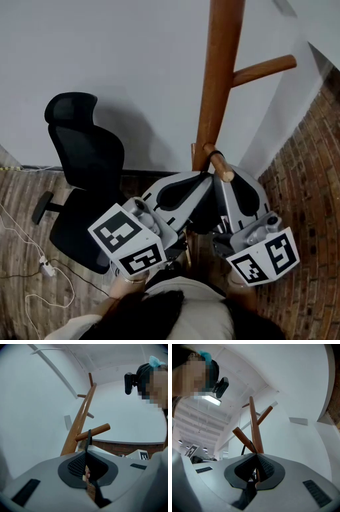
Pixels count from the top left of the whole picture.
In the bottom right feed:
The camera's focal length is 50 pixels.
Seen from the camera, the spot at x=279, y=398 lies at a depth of 69.7 centimeters.
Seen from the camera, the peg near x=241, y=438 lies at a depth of 12.0 centimeters.
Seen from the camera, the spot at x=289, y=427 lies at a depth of 57.6 centimeters.
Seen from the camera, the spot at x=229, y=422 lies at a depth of 253.7 centimeters.
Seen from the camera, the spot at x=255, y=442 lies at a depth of 14.7 centimeters.
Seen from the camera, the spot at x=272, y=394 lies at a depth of 97.1 centimeters.
